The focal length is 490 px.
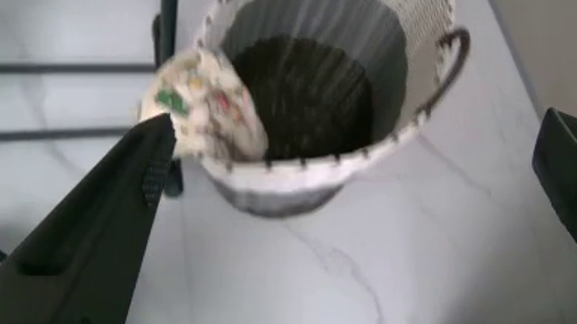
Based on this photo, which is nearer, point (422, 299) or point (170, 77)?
point (170, 77)

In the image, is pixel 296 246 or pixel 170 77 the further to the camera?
pixel 296 246

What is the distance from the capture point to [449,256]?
107.2 cm

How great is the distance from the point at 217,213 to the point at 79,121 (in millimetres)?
322

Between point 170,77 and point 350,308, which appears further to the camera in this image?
point 350,308

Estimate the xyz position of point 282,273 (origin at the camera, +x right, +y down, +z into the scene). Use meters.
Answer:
(-0.010, 0.216, 0.968)

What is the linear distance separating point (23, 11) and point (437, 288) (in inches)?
40.71

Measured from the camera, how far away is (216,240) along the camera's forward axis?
0.952 meters

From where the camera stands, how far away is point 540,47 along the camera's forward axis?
1252 millimetres

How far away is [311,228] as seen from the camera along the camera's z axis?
1007mm

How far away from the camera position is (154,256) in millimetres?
922

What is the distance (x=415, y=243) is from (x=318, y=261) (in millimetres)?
226

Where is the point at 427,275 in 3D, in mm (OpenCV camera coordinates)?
(300, 242, 1046)

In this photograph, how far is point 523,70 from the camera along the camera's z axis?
1306 millimetres

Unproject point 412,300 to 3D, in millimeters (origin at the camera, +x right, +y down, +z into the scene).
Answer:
(260, 289, 1021)

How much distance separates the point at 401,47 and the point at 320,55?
0.197 metres

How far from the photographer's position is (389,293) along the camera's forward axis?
101.4cm

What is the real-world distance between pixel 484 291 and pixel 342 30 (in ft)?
2.135

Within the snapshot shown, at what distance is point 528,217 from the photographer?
3.778 feet

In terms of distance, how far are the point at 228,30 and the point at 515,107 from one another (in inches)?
33.37

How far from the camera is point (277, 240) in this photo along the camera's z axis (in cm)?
98.3
